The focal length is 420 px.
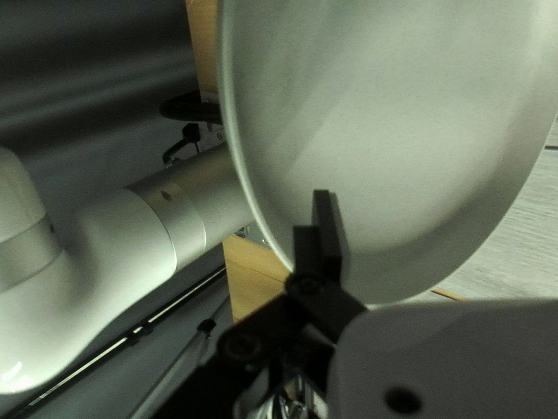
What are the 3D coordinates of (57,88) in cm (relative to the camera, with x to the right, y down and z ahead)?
(-30.7, -16.8, 58.3)

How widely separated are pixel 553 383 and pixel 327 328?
0.141 feet

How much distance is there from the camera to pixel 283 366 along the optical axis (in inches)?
4.01

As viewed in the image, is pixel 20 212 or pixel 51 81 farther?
pixel 51 81

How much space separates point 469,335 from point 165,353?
3.531ft

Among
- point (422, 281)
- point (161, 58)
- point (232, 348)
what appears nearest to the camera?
point (232, 348)

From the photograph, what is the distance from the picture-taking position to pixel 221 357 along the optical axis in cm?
9.4

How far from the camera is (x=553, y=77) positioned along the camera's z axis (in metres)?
0.27

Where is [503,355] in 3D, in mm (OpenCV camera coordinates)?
(38, 24, 69)

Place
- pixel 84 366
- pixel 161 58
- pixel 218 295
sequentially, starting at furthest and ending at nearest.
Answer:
pixel 218 295 → pixel 84 366 → pixel 161 58

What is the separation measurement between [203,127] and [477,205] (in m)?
0.34

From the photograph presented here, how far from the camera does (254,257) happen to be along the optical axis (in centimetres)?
56.0

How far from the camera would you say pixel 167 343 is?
1.04m

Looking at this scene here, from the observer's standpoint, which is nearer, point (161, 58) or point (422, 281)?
point (422, 281)

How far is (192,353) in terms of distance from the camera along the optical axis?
2.871 ft

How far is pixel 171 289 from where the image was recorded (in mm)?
1026

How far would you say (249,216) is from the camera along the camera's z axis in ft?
1.49

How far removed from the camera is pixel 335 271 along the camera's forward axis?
0.361 feet

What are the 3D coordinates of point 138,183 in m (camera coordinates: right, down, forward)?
(-0.128, -0.024, 0.384)

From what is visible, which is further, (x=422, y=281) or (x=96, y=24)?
(x=96, y=24)

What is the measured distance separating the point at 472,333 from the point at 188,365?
872 mm

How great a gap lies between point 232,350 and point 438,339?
44mm

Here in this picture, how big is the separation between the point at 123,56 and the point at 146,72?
4.7cm
